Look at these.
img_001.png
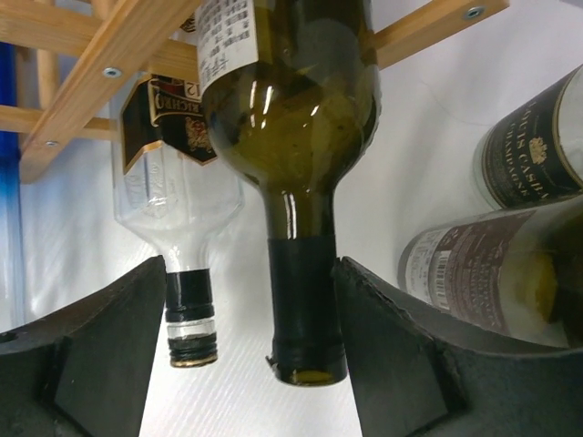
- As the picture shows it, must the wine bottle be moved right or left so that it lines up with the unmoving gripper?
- right
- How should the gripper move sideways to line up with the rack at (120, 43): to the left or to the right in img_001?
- left
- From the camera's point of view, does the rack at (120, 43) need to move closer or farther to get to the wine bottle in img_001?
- farther
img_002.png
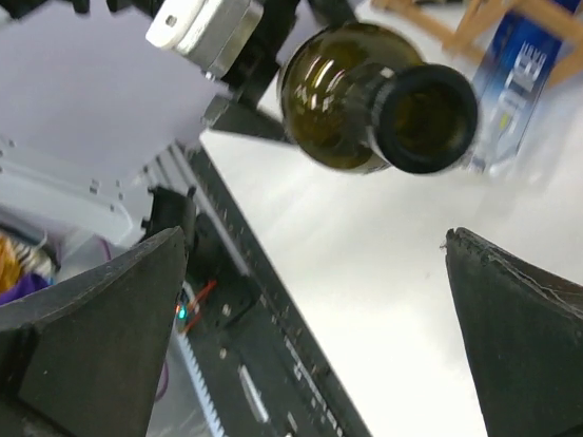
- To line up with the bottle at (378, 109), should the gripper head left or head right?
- right
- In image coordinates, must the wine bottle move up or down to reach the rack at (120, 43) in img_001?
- up
